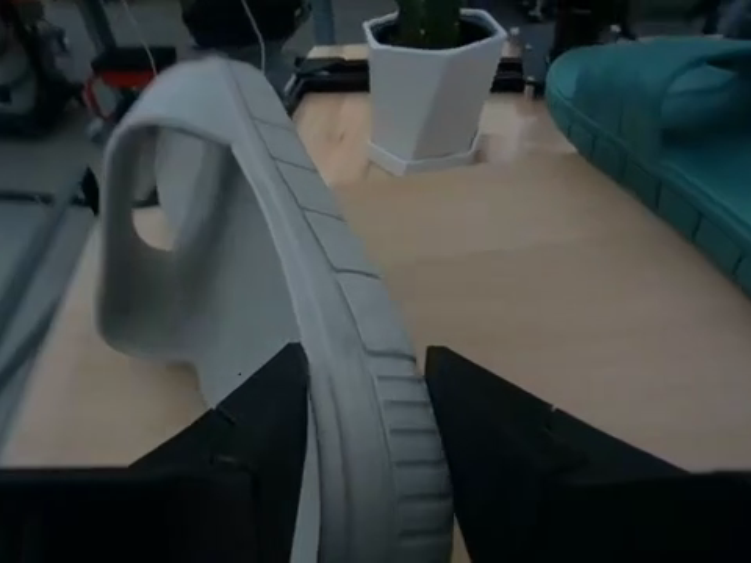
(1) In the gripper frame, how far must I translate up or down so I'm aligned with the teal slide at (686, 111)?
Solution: It's 5 cm up in the gripper's frame.
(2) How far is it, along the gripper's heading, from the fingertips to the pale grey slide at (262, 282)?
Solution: 7 cm from the fingertips.
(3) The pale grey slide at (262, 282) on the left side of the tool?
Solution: Yes
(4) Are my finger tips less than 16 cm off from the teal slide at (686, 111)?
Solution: No
